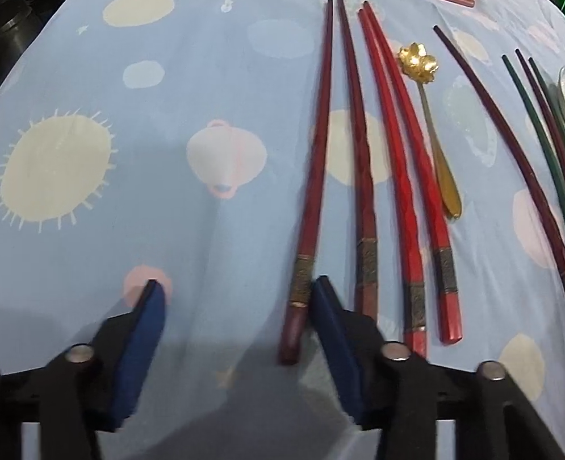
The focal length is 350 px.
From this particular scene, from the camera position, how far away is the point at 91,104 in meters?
0.153

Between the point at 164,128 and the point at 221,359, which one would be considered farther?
the point at 164,128

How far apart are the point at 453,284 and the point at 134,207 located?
137 millimetres

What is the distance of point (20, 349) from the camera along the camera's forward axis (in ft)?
0.334

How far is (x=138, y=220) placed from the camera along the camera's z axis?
0.131 m

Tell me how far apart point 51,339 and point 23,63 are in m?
0.186

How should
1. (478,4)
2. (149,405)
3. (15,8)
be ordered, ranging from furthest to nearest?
1. (15,8)
2. (478,4)
3. (149,405)

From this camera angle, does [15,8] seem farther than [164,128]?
Yes

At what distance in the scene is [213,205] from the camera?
13.9cm

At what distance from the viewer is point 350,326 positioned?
94mm

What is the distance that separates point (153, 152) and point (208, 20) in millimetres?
111

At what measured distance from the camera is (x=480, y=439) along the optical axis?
0.056 metres

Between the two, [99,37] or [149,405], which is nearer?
[149,405]

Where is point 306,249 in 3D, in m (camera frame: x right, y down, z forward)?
(0.009, 0.008, 0.135)

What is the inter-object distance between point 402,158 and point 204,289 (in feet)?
0.355

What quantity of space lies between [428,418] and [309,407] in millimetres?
60

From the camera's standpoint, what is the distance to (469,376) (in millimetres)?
76

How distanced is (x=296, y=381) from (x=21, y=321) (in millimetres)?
107

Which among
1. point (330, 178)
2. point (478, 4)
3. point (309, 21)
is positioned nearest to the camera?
point (330, 178)

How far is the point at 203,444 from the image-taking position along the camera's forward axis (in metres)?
0.101

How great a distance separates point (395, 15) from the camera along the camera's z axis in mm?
224

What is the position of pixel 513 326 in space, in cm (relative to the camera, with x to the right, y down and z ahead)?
(10.8, 4.7, 13.2)

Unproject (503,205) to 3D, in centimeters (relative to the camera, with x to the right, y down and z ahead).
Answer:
(11.9, -1.0, 16.0)
